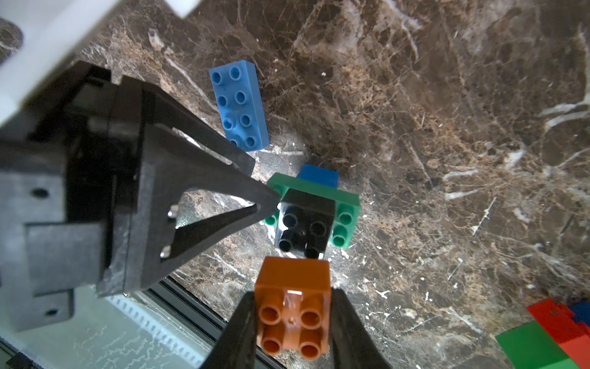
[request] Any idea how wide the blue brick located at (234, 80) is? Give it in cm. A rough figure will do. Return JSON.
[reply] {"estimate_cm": 4}
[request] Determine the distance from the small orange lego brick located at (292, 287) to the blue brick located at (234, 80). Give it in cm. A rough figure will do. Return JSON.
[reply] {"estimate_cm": 14}
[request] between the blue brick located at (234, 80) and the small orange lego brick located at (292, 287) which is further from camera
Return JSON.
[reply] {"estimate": "blue brick"}
